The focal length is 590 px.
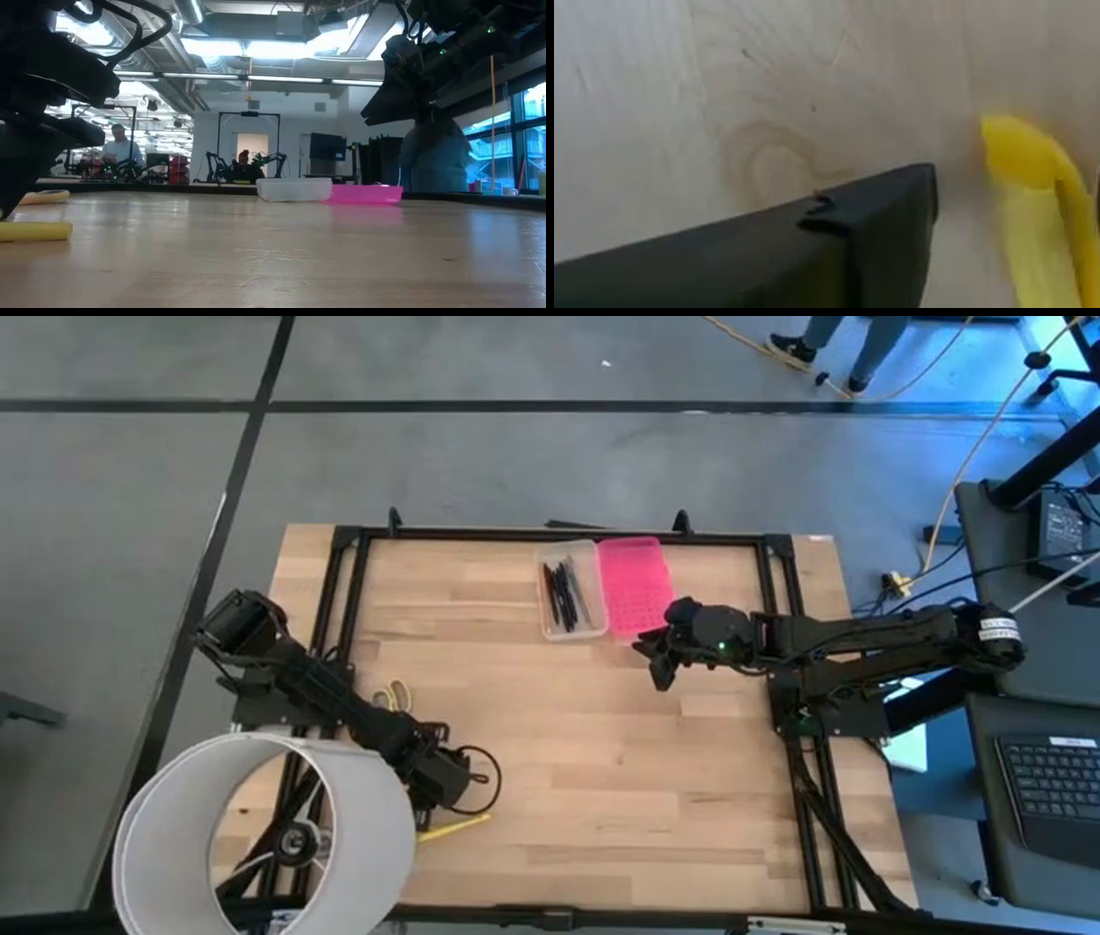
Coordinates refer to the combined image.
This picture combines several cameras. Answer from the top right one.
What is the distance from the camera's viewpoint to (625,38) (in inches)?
3.61

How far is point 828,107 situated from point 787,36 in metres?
0.012

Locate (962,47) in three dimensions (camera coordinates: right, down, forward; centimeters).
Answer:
(2.1, -1.7, 8.8)

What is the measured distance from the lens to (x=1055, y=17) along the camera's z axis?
0.087 m

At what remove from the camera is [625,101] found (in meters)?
0.096

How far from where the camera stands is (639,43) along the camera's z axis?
0.092 metres

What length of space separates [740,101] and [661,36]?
1.5 centimetres

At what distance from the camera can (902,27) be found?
0.087 m

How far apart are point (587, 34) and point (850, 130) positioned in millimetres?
42

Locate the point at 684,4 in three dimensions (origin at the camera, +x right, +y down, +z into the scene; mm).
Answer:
(-21, -22, 90)

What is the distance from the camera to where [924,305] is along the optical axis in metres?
0.101

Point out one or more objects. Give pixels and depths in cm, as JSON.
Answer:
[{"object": "yellow marker", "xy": [1041, 258], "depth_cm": 9.8}]

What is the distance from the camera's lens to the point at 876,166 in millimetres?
94

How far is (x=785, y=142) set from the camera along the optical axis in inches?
3.83

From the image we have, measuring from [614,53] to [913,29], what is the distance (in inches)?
1.78
